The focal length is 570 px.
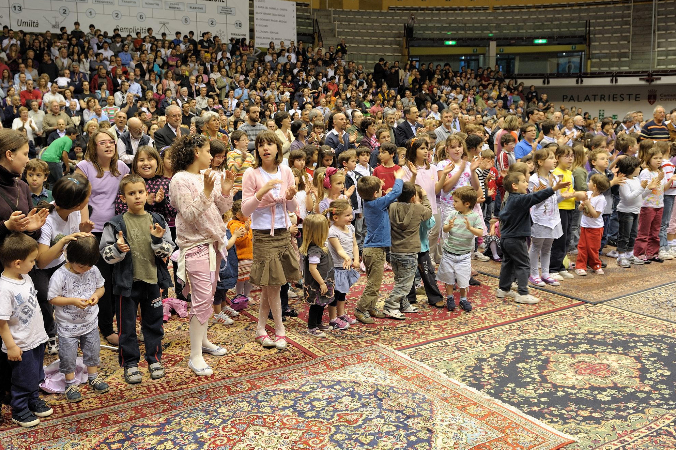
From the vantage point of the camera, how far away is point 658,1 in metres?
23.5

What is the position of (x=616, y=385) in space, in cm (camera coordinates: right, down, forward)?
(191, 110, 413)

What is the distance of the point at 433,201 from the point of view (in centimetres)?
611

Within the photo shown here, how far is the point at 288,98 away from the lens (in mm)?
15215

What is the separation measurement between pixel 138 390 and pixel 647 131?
967cm

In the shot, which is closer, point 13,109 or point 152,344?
point 152,344

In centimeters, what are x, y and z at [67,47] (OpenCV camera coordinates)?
(-668, -439, 1356)

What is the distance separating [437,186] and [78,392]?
3.90m

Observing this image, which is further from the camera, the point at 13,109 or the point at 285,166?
the point at 13,109

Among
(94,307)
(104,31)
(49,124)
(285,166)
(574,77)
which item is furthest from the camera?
(574,77)

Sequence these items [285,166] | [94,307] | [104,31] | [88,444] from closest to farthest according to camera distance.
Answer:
[88,444]
[94,307]
[285,166]
[104,31]

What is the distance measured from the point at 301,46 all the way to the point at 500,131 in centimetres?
1319

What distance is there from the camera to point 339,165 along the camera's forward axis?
6.86 metres

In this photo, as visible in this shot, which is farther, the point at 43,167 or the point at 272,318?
the point at 272,318

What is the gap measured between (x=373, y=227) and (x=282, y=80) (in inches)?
500

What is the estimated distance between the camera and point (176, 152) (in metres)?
3.99

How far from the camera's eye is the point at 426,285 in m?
5.80

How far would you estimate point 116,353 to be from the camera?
4582 millimetres

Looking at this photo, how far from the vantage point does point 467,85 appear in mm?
21468

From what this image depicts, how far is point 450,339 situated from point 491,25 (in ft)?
75.1

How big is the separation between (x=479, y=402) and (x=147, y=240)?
251 cm

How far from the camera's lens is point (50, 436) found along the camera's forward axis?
10.9 ft

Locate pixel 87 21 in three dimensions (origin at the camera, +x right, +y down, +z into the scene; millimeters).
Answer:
(-7113, -5776, 15588)
